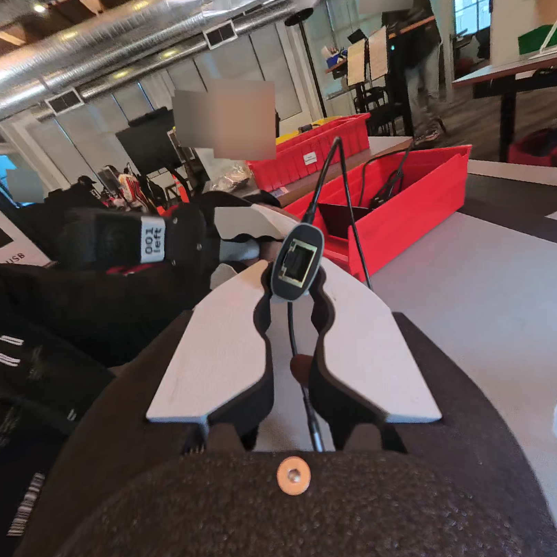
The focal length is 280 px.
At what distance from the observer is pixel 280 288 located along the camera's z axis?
10.8 centimetres

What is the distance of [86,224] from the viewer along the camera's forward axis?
0.648ft

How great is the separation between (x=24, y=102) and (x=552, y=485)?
7017 millimetres

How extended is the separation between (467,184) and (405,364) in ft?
2.108

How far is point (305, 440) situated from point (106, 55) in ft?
21.903

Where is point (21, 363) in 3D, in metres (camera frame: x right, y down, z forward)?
(-0.272, 0.091, 0.310)

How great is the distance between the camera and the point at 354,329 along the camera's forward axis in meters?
0.086

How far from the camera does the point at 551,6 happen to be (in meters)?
1.372

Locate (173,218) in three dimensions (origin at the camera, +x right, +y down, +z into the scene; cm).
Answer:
(-9.7, -5.6, 26.5)

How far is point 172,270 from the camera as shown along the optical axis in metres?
0.271

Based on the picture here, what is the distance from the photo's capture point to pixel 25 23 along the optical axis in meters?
4.021

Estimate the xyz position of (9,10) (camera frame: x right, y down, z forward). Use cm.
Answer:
(-250.4, -251.1, 277.2)

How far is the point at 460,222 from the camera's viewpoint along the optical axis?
0.451 m

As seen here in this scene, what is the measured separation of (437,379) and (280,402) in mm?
264

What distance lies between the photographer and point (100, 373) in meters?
0.383

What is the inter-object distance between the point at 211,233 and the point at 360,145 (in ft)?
2.758

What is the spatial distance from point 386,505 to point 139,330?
46.1 cm

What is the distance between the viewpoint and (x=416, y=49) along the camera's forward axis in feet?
9.209
